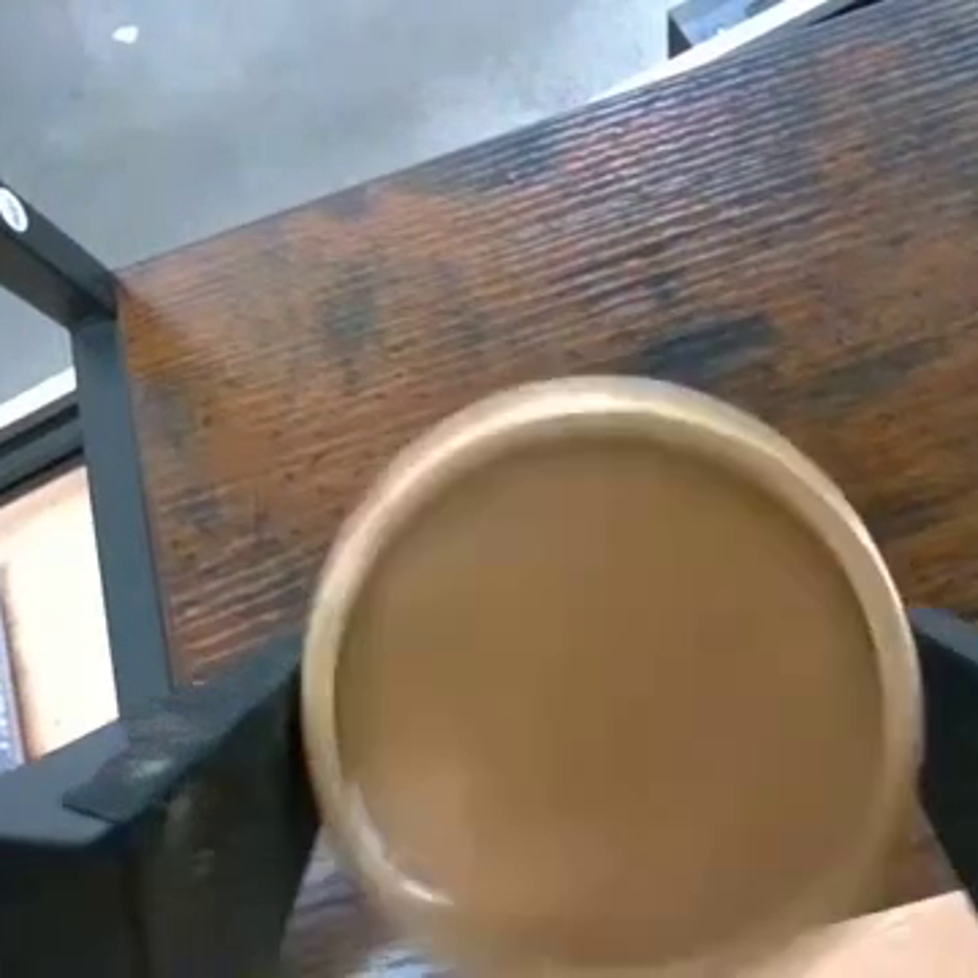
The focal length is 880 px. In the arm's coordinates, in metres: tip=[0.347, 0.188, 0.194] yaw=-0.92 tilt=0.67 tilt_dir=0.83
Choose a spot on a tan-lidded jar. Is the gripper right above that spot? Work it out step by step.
Tan-lidded jar: at (612, 721)
Spot straight below the gripper: (605, 651)
Gap right in the image ≈ 0.001 m
Gap up in the image ≈ -0.010 m
Image right, in the arm's axes = (cos(yaw), sin(yaw)) = (cos(-0.92), sin(-0.92)) = (0.606, -0.796)
Image up, in the arm's axes = (-sin(yaw), cos(yaw)) = (0.796, 0.606)
Move = gap right · image right + gap up · image up = 0.001 · (0.606, -0.796) + (-0.010) · (0.796, 0.606) = (-0.007, -0.007) m
New position = tip + move = (0.347, 0.188) + (-0.007, -0.007) = (0.340, 0.181) m
Distance to move = √((-0.007)² + (-0.007)²) = 0.010 m
Lined up (within 0.02 m)? 0.010 < 0.02, so yes
